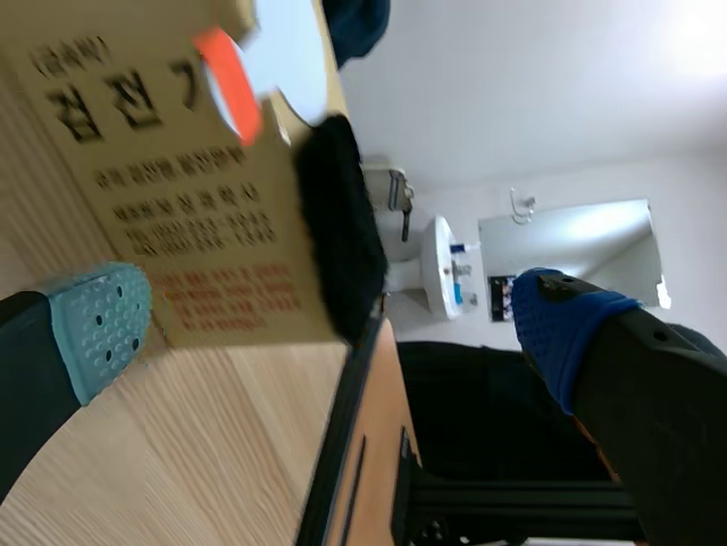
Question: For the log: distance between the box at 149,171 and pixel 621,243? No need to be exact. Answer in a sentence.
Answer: In the real scene, the box at 149,171 and pixel 621,243 are separated by 101 in, point to point.

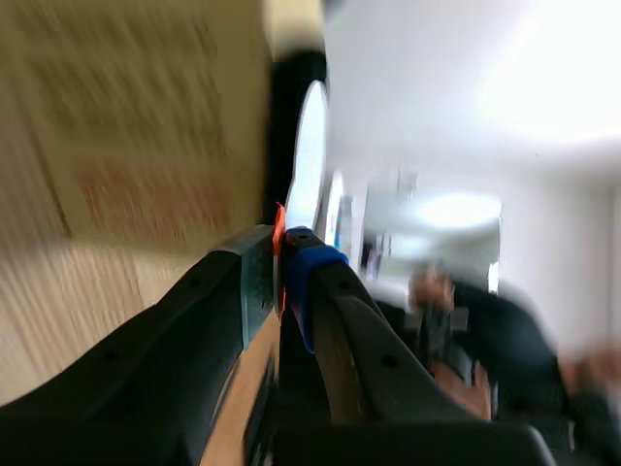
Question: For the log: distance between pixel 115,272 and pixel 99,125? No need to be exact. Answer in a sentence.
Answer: In the real scene, pixel 115,272 and pixel 99,125 are separated by 4 in, point to point.

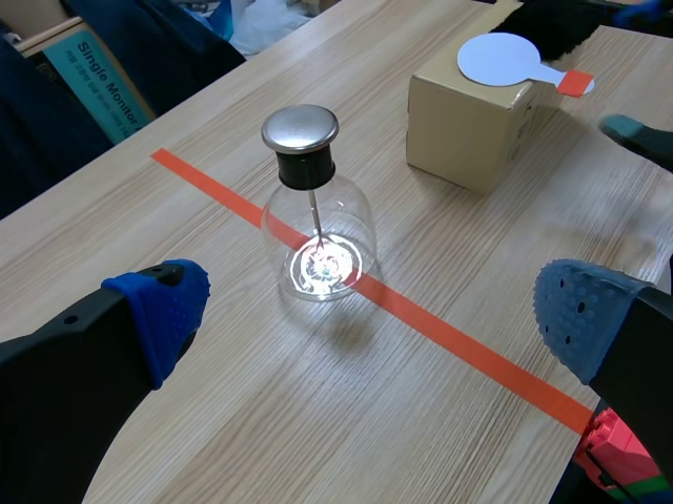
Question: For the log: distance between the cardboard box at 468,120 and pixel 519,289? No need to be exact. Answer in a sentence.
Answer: In the real scene, the cardboard box at 468,120 and pixel 519,289 are separated by 6 in, point to point.

